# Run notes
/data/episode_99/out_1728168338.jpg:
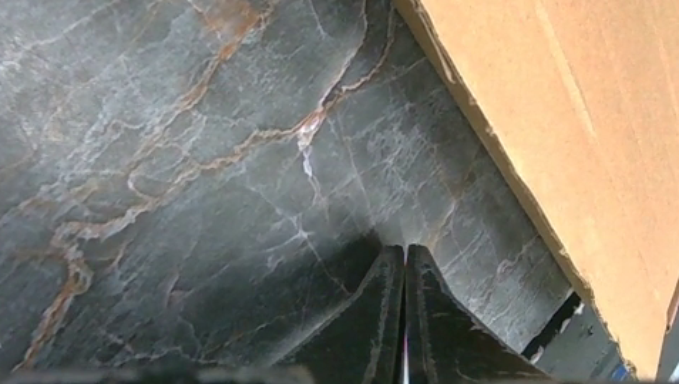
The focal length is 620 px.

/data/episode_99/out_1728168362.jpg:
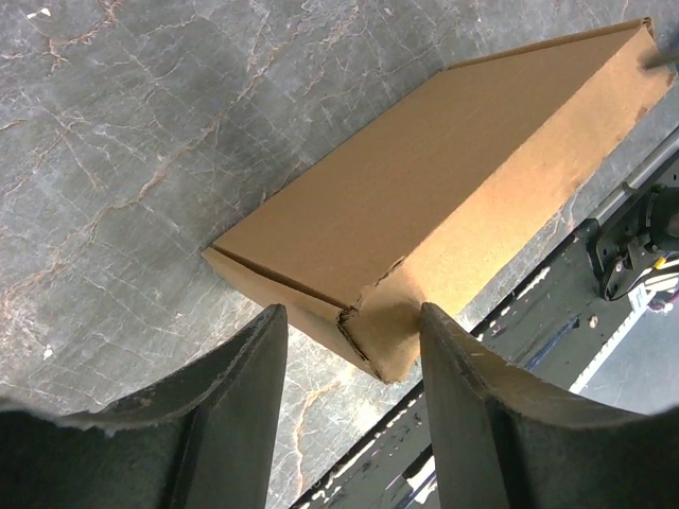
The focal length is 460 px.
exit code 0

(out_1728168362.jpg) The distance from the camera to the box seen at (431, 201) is 16.5 cm.
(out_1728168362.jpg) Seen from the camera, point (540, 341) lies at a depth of 38.2 cm.
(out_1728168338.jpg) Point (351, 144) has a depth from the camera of 13.7 cm.
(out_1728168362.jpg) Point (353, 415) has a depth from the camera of 29.7 cm.
